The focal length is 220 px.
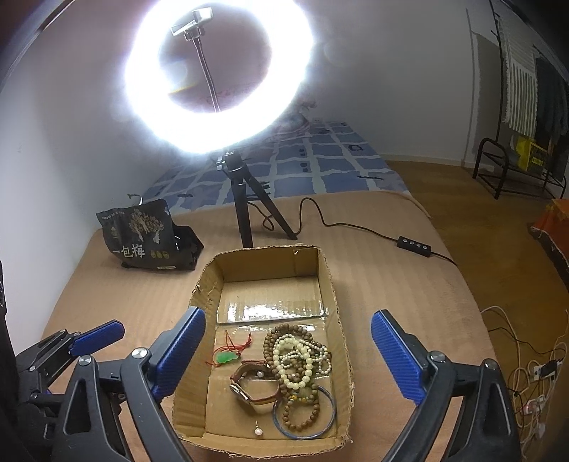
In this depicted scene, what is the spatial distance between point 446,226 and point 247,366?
112.0cm

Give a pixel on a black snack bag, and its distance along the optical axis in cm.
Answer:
(142, 234), 36.0 cm

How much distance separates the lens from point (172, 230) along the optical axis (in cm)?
33.6

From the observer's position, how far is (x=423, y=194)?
1122mm

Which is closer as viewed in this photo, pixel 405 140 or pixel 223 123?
pixel 223 123

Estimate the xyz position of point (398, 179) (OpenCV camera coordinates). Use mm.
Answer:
(344, -205, 586)

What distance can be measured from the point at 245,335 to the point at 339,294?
14.9 cm

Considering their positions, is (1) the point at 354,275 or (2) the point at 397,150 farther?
(2) the point at 397,150

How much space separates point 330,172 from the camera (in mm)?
653

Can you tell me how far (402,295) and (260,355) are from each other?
22.5cm

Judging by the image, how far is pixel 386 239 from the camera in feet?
1.286

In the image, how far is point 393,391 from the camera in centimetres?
19.7

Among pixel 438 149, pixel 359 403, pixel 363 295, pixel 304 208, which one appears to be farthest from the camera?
pixel 438 149

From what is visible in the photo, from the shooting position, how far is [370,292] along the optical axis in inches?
12.22

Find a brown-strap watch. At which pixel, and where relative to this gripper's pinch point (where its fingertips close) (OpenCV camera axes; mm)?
(254,389), offset (-39, 135, 90)

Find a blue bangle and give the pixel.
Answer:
[328, 416]

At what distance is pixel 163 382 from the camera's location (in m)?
0.062

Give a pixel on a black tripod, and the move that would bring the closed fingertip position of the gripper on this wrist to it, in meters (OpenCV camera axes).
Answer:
[242, 198], offset (-0.068, -0.110, 0.196)

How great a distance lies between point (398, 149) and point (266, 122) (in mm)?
1622

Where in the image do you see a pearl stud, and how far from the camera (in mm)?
[257,431], 174 mm

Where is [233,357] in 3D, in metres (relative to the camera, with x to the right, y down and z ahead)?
(-0.069, 0.143, 0.251)

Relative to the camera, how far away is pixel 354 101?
4.053 feet

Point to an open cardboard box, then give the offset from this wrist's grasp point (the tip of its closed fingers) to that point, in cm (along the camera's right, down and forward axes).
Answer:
(202,284), offset (-11.9, 1.7, 15.9)
